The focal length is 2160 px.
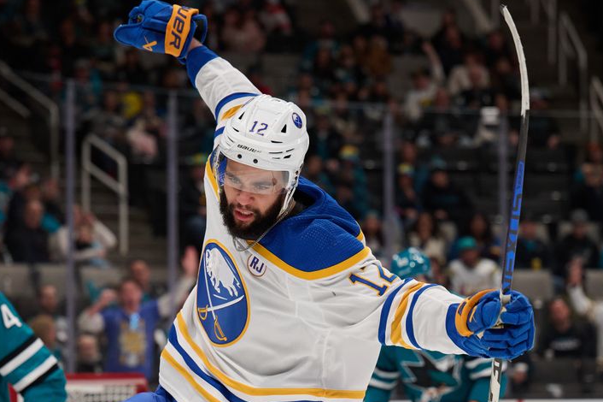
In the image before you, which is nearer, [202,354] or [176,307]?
[202,354]

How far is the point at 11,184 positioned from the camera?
12.7 metres

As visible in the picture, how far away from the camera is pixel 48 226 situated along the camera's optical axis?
1261cm

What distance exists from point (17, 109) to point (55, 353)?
5.08ft

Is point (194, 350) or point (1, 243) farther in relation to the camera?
point (1, 243)

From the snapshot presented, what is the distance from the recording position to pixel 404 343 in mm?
5049

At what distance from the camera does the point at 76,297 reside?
40.7 ft

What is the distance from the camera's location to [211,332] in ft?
18.0

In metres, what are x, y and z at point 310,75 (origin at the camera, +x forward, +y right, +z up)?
(17.55, 0.07, 1.02)

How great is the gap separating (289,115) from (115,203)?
7.49m

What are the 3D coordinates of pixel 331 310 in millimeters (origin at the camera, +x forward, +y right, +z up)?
(5236, 73, -266)

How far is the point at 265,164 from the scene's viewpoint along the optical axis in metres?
5.25

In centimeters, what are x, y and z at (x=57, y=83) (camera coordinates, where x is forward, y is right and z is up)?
(1280, -144, 69)

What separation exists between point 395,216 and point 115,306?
1.96m

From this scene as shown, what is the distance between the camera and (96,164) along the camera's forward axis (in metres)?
12.5

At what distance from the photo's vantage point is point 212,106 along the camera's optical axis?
6.48 m

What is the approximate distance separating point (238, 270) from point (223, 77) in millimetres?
1165

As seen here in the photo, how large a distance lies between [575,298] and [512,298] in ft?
30.2

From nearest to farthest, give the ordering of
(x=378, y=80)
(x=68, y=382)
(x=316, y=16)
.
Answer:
(x=68, y=382) → (x=378, y=80) → (x=316, y=16)

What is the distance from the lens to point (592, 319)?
44.3 feet

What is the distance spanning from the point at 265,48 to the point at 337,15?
4390 millimetres

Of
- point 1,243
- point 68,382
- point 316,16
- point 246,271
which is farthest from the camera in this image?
point 316,16

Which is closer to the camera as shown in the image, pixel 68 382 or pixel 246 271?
pixel 246 271
